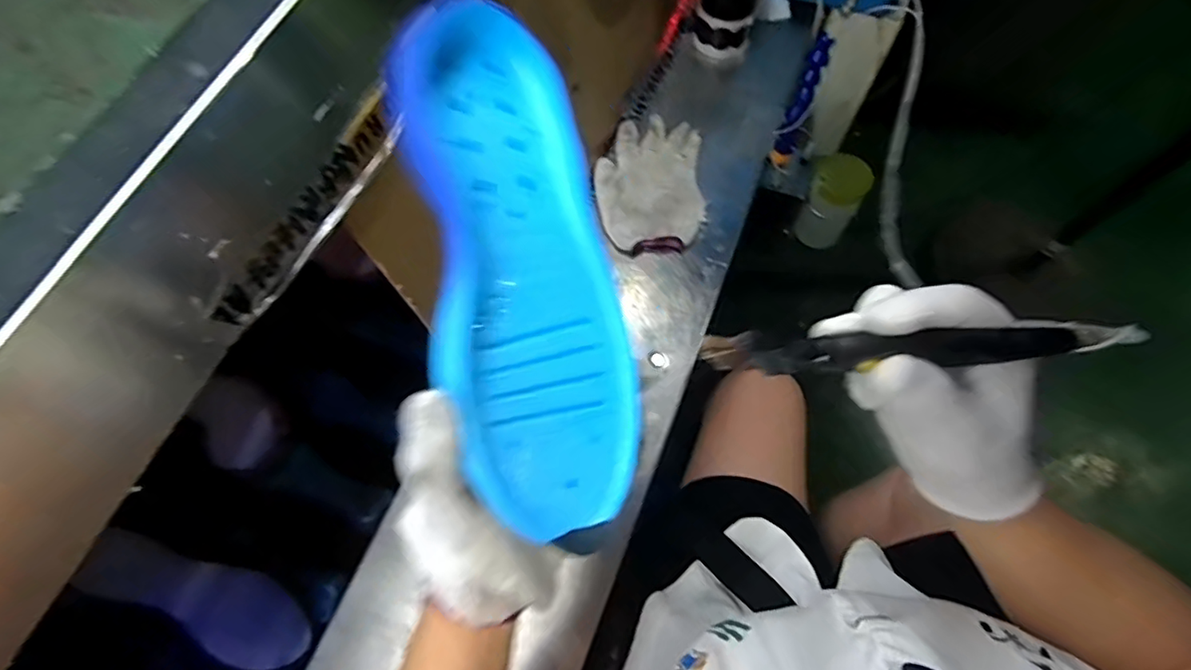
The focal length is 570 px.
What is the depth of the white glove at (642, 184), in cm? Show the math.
Edges: (653, 113), (653, 252)
True size across the line of sight ≈ 17.7 cm
Size in the image = 252 − 113 = 139 px
Distance from the camera = focal length × true size ÷ size in the image = 570 × 17.7 ÷ 139 = 72.6 cm
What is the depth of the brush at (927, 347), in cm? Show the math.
Edges: (698, 353), (1150, 339)
True size across the line of sight ≈ 18.4 cm
Size in the image = √((1150 − 698)² + (353 − 339)²) = 452 px
Distance from the camera = focal length × true size ÷ size in the image = 570 × 18.4 ÷ 452 = 23.2 cm
